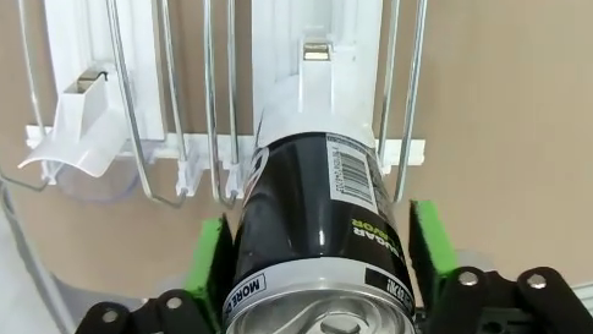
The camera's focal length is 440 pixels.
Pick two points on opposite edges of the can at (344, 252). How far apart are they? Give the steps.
Actual size ≈ 4.7 cm
Opposite edges: (238, 256), (403, 250)
Apparent size = √((403 - 238)² + (256 - 250)²) = 165 px
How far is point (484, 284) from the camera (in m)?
0.096
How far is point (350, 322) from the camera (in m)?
0.105
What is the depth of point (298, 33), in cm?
22.0
